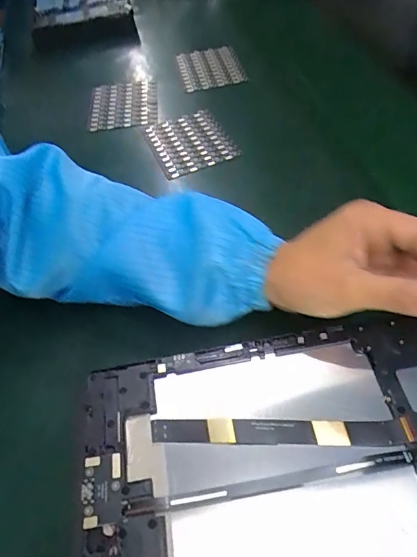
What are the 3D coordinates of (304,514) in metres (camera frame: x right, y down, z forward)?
(0.052, 0.127, 0.233)

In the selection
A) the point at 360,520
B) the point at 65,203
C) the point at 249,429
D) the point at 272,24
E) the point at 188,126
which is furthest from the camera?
the point at 272,24

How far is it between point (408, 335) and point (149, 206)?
19.7 centimetres

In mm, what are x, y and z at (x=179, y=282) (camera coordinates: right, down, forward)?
(-20, 2, 287)

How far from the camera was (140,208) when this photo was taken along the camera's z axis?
0.31 m

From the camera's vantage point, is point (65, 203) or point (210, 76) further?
point (210, 76)

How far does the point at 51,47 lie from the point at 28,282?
562 mm

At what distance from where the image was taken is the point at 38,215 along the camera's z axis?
318 millimetres

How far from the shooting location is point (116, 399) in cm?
27.7

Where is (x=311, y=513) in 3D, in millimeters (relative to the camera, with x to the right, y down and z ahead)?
(55, 126, 232)

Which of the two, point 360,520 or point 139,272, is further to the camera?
point 139,272

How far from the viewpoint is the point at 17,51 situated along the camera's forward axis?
0.73 metres

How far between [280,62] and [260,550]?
0.84 metres

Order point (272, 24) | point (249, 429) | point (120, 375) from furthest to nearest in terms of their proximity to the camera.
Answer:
point (272, 24) → point (120, 375) → point (249, 429)

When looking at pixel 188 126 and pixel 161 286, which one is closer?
pixel 161 286

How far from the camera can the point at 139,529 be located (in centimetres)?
22.9

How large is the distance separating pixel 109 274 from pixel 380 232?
0.18 metres

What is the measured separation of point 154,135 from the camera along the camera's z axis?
49.1 cm

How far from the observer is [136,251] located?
300 mm

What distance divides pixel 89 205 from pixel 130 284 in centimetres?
6.9

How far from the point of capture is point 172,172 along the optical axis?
1.477 feet

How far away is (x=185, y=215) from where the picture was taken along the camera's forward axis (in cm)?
30.1

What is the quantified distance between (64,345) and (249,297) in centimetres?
15.9
